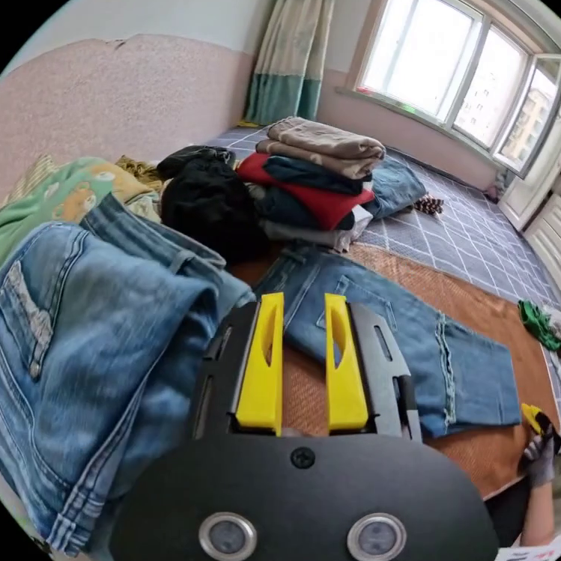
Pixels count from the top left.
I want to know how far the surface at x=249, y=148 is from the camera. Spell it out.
one hundred thirty centimetres
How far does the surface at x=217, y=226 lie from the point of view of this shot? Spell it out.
forty-eight centimetres
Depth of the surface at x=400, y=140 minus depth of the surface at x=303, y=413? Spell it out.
one hundred fifty centimetres
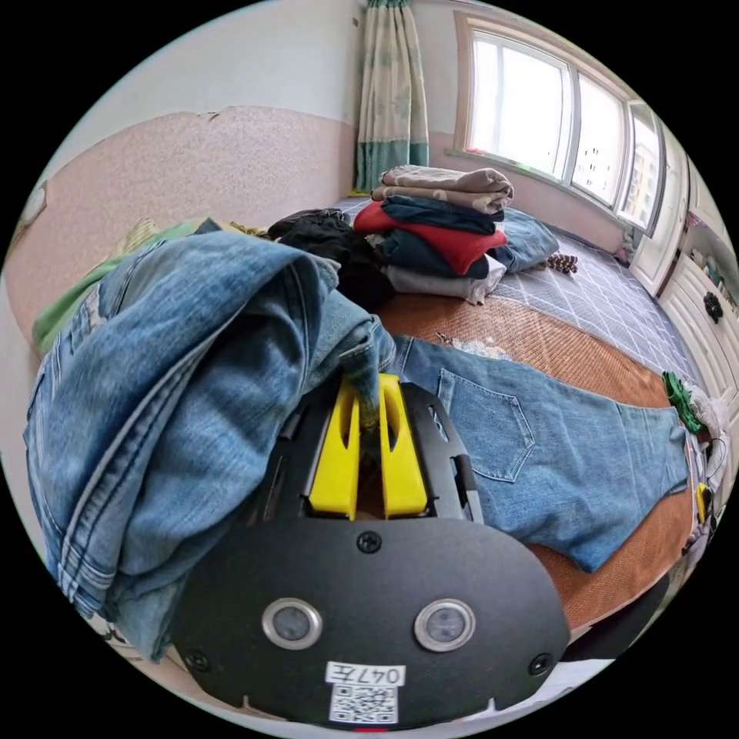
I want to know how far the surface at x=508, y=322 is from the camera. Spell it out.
fifty-two centimetres
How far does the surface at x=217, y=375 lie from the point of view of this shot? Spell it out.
eight centimetres
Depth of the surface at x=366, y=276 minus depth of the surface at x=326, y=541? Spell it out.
forty centimetres
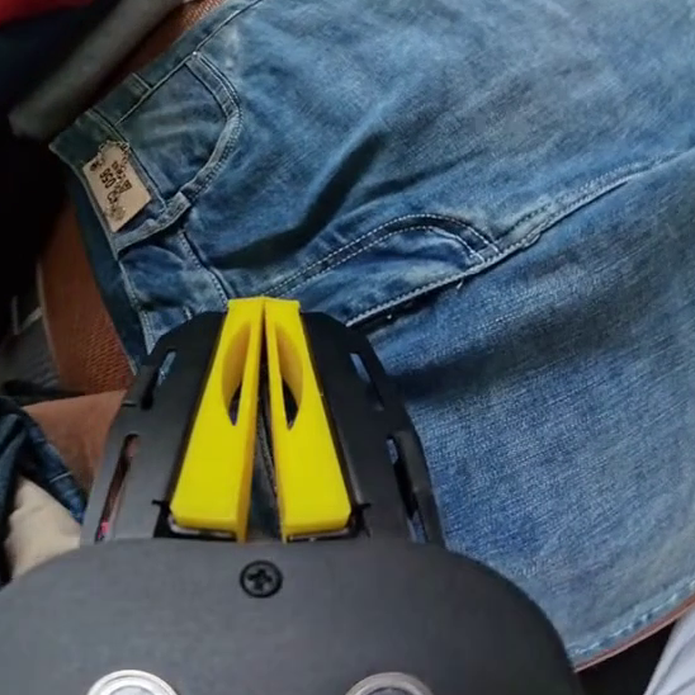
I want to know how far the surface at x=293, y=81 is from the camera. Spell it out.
nineteen centimetres
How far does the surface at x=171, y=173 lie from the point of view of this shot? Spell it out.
twenty-one centimetres
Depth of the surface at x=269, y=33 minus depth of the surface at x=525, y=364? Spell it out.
three centimetres
